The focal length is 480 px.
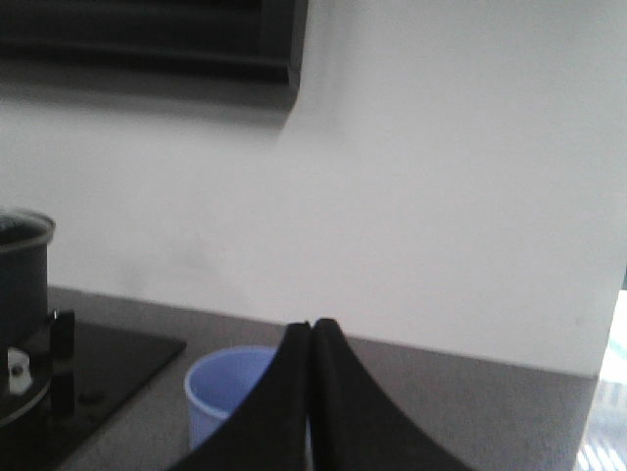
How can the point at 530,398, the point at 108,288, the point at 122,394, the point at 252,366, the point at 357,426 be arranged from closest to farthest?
the point at 357,426
the point at 252,366
the point at 122,394
the point at 530,398
the point at 108,288

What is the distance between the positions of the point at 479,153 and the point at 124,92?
1.465 feet

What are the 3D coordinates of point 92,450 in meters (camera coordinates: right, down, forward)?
(-0.173, 0.173, 0.372)

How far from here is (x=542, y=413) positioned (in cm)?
49.4

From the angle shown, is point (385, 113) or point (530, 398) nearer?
point (530, 398)

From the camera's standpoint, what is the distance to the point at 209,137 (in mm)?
611

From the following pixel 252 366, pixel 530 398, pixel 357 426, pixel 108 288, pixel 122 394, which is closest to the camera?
pixel 357 426

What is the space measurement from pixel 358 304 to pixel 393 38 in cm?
32.9

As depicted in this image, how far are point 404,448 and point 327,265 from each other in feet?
1.84

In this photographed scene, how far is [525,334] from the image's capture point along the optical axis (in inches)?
23.88

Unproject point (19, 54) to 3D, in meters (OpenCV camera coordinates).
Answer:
(-0.342, -0.195, 0.553)

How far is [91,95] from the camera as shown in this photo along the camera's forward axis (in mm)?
620

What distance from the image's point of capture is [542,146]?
22.13 inches

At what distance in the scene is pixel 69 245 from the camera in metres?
0.67

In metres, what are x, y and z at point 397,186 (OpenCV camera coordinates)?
(0.099, -0.047, 0.593)

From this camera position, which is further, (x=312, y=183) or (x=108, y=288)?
(x=108, y=288)

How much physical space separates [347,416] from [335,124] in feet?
1.77

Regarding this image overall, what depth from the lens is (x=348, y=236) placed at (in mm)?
612

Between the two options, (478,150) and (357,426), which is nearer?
(357,426)

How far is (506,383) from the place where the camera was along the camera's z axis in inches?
21.29

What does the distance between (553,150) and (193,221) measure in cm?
45.1

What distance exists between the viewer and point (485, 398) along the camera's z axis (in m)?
0.51

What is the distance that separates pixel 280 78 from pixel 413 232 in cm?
24.7
